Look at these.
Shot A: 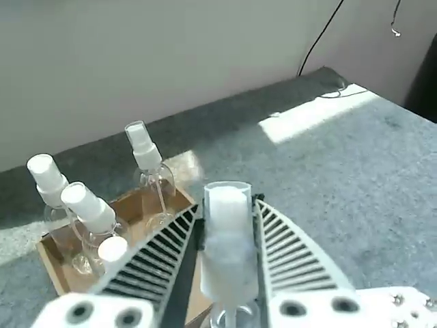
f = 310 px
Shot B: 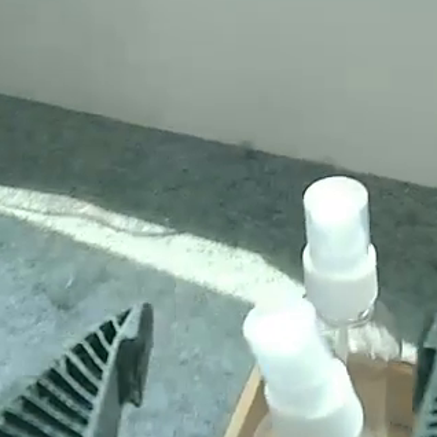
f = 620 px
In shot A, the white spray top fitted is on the left.
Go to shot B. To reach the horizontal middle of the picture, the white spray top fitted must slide left.
